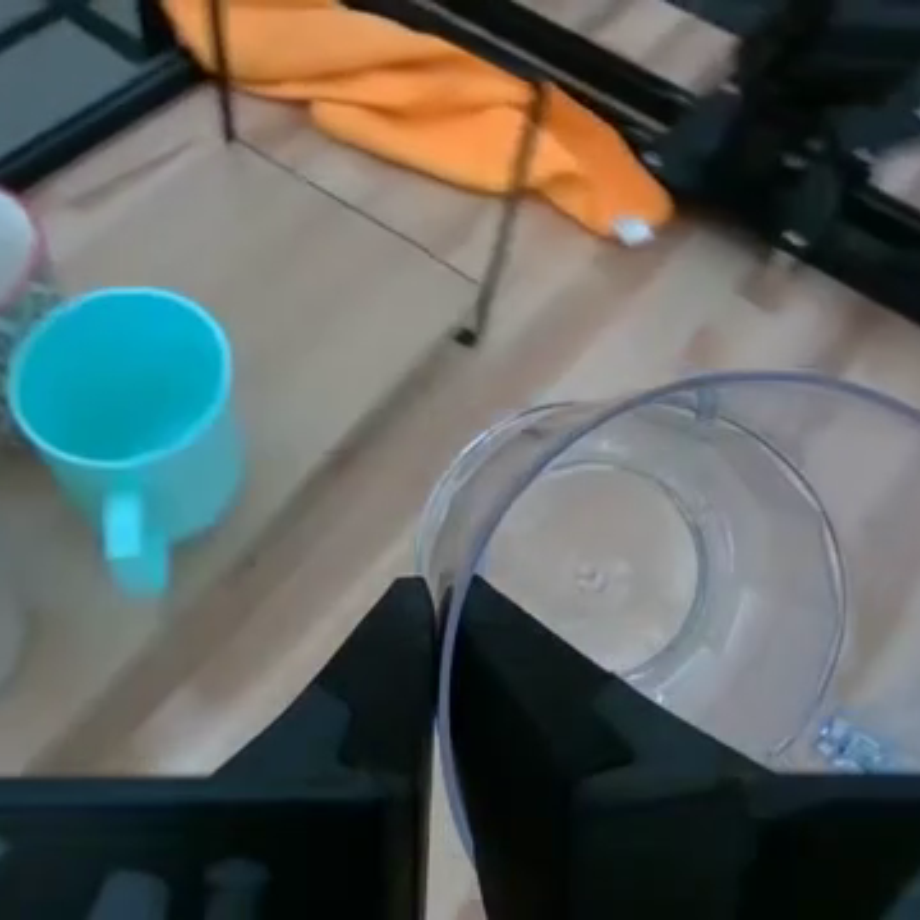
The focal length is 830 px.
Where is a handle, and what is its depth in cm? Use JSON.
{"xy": [134, 548], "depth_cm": 30.2}
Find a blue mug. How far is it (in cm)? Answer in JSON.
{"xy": [123, 359], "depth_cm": 35.9}
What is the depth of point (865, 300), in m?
0.532
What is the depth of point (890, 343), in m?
0.516
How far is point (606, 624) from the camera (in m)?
0.174
